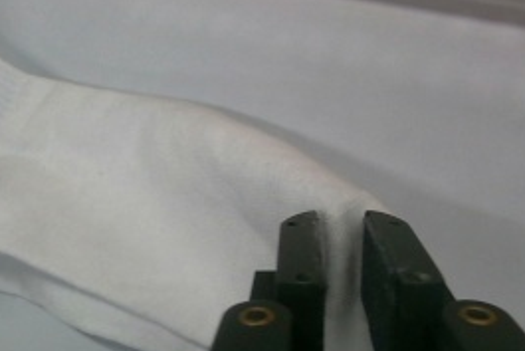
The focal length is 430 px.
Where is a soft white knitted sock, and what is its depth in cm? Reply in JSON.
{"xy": [104, 199], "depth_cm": 15.7}
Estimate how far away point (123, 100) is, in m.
0.165
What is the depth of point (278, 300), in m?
0.075
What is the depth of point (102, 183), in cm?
16.0
